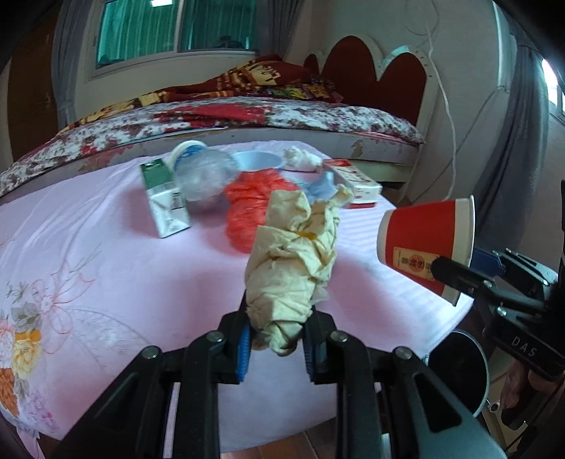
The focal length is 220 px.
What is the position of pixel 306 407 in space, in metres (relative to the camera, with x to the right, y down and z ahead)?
(0.019, 0.108, 0.108)

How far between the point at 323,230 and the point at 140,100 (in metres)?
1.41

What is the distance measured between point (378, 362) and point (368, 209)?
263 millimetres

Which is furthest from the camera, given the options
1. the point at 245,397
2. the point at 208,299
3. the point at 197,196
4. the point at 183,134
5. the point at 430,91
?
the point at 430,91

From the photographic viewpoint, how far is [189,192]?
0.20 metres

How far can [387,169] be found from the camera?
83.7 cm

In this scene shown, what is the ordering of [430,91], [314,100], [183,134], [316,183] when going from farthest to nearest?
[314,100], [430,91], [183,134], [316,183]

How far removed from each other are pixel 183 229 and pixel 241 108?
481 millimetres

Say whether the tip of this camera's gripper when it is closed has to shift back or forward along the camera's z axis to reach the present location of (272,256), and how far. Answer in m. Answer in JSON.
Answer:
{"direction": "back", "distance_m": 0.026}

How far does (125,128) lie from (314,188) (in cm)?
52.1

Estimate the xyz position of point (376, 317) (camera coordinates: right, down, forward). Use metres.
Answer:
(0.085, 0.065, 0.161)

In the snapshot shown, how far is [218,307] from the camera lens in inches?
6.36

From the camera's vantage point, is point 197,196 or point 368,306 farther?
point 197,196

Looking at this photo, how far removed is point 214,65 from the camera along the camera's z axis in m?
1.36

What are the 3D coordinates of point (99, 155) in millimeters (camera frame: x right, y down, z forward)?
(-470, -227, 397)

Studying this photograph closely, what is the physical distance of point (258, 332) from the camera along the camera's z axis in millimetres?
88

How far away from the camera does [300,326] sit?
87 mm

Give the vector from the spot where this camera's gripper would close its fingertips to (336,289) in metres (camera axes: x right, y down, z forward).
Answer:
(0.053, 0.008, 0.053)

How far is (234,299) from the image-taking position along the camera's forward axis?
0.554ft

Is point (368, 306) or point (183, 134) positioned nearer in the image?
point (368, 306)

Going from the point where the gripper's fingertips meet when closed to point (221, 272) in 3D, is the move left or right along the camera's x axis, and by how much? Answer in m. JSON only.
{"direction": "left", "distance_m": 0.049}

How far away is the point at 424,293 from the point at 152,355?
0.756 feet

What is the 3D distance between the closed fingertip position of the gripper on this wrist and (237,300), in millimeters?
51

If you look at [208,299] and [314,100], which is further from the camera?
[314,100]

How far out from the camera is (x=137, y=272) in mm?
177

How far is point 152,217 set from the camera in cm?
24.6

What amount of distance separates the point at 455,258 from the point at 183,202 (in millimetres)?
247
